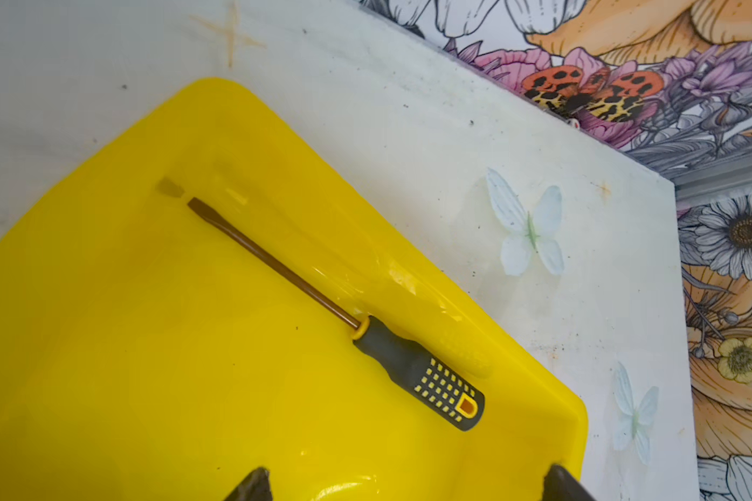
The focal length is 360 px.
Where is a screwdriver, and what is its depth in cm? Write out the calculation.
Location: (417, 370)
Edge pixels: (188, 202), (480, 417)
Apparent span = √((480 - 188)² + (417 - 202)²) = 363 px
True span ≈ 18.4 cm
Depth = focal length · true span / apparent span = 360 · 18.4 / 363 = 18.2 cm
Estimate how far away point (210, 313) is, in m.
0.166
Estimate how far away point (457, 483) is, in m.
0.235
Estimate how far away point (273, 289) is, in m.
0.182
